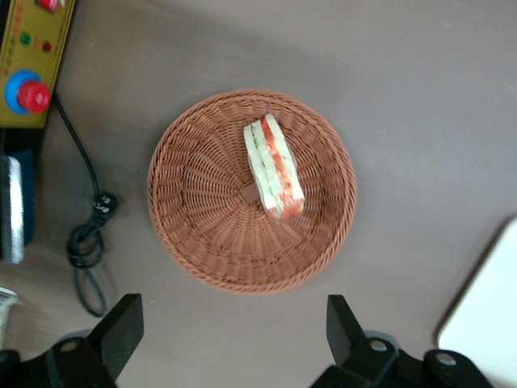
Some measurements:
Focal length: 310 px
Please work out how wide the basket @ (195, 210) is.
292 mm
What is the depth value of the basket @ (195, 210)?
487 mm
